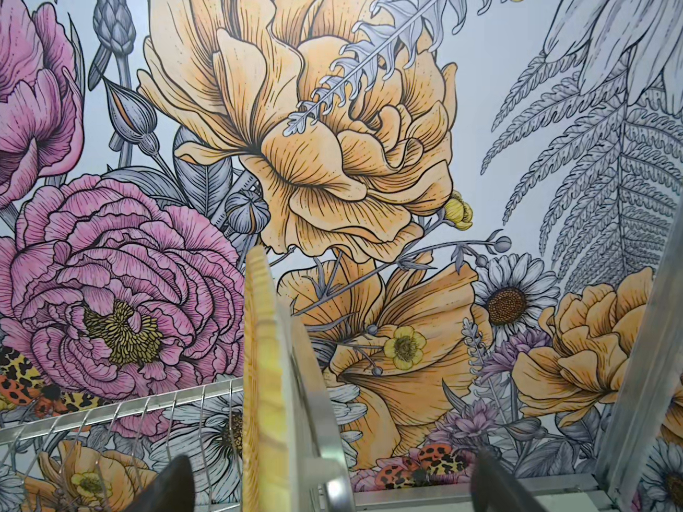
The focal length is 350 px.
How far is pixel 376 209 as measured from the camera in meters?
0.41

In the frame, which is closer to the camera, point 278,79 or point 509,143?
point 278,79

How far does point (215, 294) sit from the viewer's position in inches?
17.03

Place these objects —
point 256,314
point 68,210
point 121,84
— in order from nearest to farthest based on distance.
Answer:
point 256,314, point 121,84, point 68,210

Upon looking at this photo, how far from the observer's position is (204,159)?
383mm

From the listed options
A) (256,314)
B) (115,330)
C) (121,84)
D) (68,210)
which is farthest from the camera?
(115,330)

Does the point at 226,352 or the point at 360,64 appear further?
the point at 226,352

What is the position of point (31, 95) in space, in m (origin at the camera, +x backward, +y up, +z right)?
(-0.353, 0.151, -0.315)

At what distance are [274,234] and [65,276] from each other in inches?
10.13

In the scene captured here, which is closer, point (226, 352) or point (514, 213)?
point (514, 213)

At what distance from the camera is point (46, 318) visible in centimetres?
42.8

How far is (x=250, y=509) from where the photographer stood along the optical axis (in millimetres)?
86

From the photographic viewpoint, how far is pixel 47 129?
363 millimetres

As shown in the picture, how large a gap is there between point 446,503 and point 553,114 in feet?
1.74

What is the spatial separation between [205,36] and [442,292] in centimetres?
37.6

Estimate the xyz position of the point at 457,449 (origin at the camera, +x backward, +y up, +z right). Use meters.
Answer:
(-0.559, -0.291, 0.186)

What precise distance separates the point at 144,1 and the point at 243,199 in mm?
193

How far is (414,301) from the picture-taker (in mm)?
461

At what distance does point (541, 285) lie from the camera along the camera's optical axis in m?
0.46

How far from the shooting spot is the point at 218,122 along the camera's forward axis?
1.225 ft

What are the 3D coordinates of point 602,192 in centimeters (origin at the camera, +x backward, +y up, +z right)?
(-42.7, 7.0, 31.0)

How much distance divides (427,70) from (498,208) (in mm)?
168

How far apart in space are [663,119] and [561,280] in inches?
7.69
